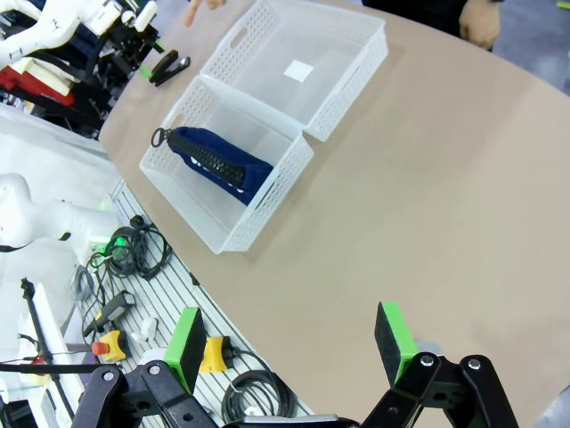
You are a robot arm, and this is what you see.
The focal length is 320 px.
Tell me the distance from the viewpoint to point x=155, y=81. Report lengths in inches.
29 inches.
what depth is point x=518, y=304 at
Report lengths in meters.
Roughly 0.32 meters from the viewpoint.
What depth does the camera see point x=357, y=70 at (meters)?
Somewhere near 0.43 meters.
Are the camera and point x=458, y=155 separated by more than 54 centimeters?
nope
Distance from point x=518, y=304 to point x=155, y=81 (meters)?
About 0.89 meters.
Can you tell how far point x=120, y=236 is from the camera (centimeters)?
Estimated at 87 centimeters.
